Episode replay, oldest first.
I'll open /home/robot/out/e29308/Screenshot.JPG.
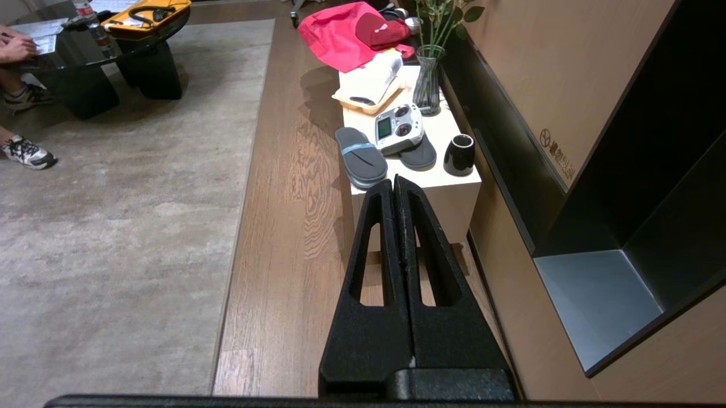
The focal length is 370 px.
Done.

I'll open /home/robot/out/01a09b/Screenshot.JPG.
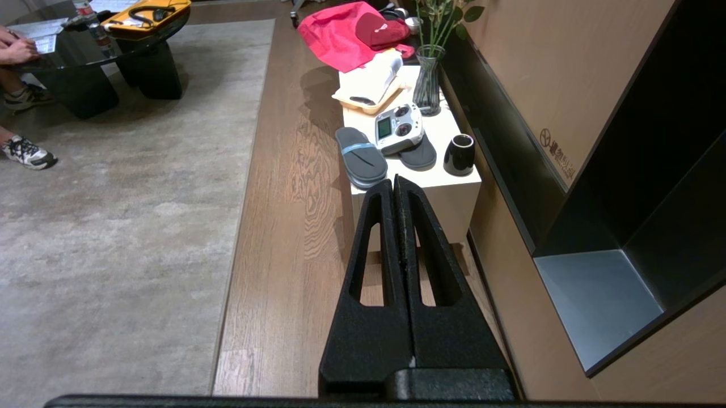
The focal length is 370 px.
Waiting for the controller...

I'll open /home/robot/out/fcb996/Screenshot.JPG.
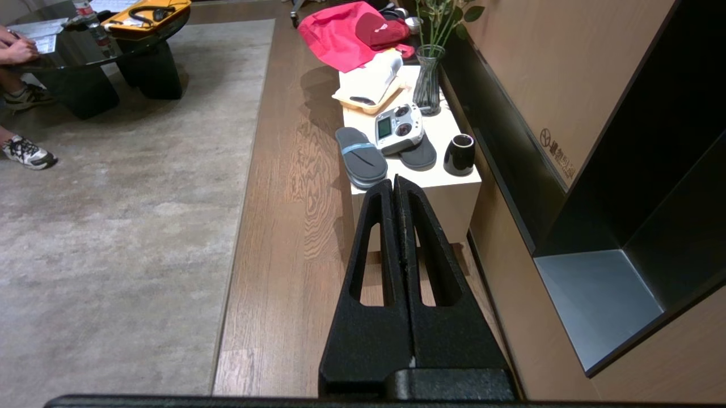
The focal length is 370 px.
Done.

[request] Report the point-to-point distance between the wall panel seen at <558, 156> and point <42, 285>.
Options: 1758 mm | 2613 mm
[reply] 1758 mm
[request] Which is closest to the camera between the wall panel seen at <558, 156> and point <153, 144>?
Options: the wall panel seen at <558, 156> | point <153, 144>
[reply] the wall panel seen at <558, 156>
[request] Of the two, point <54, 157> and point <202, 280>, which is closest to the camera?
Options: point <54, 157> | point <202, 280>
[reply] point <202, 280>
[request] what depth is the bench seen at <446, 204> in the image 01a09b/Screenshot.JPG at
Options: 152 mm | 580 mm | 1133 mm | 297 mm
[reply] 1133 mm
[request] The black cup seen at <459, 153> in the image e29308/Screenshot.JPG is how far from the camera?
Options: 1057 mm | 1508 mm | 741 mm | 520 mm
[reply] 1057 mm
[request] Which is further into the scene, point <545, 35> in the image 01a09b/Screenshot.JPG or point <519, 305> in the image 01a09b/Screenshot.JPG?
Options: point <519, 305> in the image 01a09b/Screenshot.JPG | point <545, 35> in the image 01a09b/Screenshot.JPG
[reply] point <519, 305> in the image 01a09b/Screenshot.JPG
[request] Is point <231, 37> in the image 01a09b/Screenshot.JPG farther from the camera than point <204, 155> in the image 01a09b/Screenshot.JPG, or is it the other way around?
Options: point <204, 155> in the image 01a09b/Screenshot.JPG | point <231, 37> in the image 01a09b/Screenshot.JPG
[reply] point <231, 37> in the image 01a09b/Screenshot.JPG
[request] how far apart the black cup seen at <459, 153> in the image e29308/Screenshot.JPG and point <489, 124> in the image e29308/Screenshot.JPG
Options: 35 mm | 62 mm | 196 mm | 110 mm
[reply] 196 mm
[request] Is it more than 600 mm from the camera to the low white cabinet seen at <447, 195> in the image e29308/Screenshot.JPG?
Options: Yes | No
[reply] Yes
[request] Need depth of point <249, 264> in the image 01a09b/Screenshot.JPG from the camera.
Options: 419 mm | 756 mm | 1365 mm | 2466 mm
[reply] 1365 mm
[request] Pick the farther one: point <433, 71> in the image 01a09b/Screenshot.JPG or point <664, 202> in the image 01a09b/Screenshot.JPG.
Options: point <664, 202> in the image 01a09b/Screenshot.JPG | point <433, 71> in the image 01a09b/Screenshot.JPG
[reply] point <433, 71> in the image 01a09b/Screenshot.JPG
